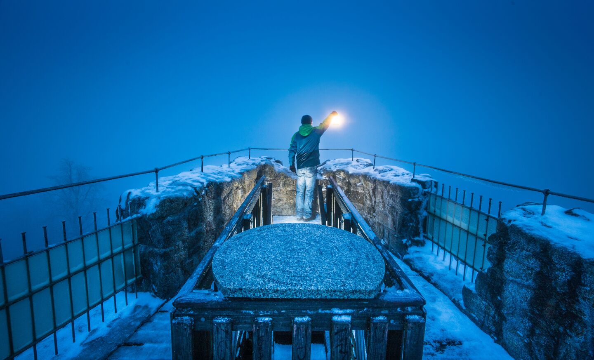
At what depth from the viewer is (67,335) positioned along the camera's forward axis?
2.79 m

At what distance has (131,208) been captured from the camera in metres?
3.44

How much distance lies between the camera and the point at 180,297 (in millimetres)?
1432

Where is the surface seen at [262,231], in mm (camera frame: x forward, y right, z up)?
(2455, -325, -491)

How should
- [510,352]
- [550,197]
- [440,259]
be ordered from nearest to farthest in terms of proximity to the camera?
1. [510,352]
2. [440,259]
3. [550,197]

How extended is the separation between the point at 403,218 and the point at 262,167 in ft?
13.3

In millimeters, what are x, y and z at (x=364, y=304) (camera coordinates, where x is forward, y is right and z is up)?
(1479, 386, -706)

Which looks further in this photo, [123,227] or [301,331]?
[123,227]

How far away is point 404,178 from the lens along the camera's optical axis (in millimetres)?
5000

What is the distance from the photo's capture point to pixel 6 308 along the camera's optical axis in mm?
2160

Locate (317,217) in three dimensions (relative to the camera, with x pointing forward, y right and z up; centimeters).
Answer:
(700, 54, -102)

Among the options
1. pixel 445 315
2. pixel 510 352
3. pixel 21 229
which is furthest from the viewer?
pixel 21 229

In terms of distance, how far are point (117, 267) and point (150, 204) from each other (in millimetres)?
840

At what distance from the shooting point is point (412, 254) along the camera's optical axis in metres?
4.55

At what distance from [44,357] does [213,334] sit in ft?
7.96

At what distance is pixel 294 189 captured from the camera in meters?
7.52

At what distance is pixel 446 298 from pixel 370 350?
2695 millimetres

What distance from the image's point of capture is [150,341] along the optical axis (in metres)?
2.79

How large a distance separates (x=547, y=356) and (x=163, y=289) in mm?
4107

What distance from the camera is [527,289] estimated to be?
7.78 ft

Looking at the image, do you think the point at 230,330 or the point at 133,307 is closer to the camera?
the point at 230,330

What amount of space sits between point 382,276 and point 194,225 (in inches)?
120

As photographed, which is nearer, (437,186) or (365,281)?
(365,281)
